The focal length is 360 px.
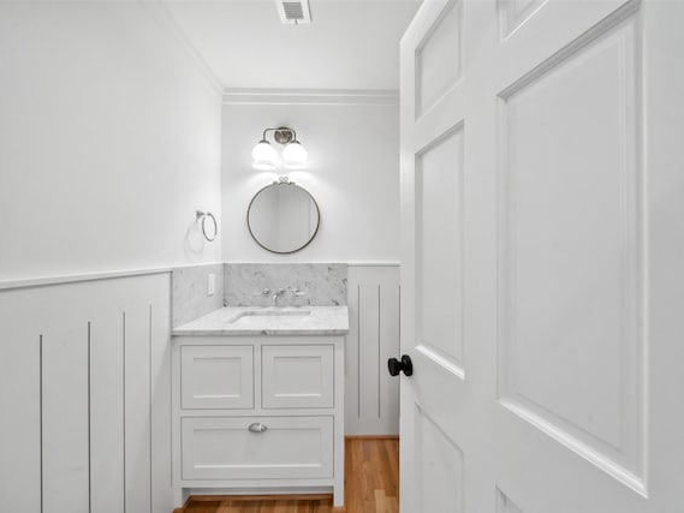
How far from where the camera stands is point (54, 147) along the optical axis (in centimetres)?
105

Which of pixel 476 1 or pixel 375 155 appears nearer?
pixel 476 1

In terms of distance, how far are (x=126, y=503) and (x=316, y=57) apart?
7.55ft

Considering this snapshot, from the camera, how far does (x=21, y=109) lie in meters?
0.95

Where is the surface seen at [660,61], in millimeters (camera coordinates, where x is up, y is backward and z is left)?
(189, -344, -310)

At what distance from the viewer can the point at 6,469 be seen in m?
0.89

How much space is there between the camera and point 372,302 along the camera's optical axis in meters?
2.47

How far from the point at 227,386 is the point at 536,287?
1.62m

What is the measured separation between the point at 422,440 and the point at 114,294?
1.15m

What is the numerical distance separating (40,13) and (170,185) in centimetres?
82

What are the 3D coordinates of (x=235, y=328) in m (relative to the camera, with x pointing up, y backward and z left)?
(-0.36, -1.77, 0.53)

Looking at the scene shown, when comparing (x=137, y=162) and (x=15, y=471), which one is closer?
(x=15, y=471)

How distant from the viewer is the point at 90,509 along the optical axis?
1183 millimetres

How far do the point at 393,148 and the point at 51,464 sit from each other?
2.34m

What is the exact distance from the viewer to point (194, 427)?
1.77 meters

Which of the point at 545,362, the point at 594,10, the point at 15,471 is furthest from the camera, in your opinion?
the point at 15,471

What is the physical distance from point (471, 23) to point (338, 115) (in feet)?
6.30

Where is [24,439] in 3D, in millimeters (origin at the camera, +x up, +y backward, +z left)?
(-477, -946, 827)

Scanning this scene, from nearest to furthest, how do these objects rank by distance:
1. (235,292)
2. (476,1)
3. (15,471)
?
(476,1), (15,471), (235,292)

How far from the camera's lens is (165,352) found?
1.71 m

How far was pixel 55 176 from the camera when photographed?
105 centimetres

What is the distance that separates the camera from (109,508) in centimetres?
128

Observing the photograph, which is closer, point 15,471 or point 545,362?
point 545,362
